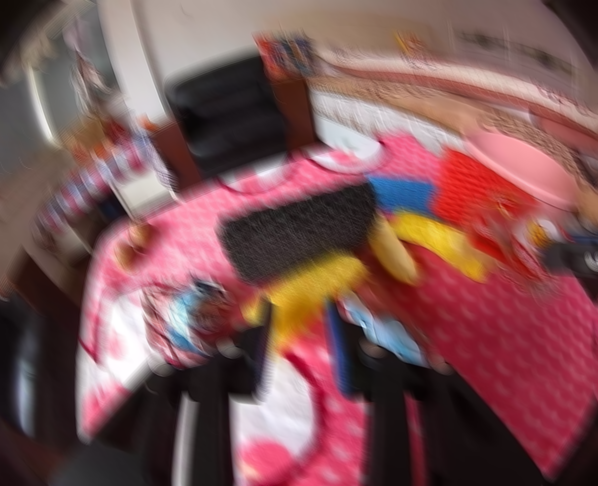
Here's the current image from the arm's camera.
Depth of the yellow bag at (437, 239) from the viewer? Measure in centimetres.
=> 15.9 cm
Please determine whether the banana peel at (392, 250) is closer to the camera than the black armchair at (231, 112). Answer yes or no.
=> Yes
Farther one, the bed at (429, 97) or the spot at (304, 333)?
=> The bed at (429, 97)
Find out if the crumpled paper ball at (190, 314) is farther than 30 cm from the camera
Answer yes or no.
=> No
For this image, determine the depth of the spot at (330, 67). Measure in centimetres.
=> 121.3 cm
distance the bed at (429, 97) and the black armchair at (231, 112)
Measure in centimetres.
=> 128.4 cm
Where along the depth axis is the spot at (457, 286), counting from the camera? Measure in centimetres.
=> 14.7 cm
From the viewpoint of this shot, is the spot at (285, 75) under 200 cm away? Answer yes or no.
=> Yes
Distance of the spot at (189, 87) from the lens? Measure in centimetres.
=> 122.9 cm
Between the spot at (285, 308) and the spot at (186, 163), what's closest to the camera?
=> The spot at (285, 308)
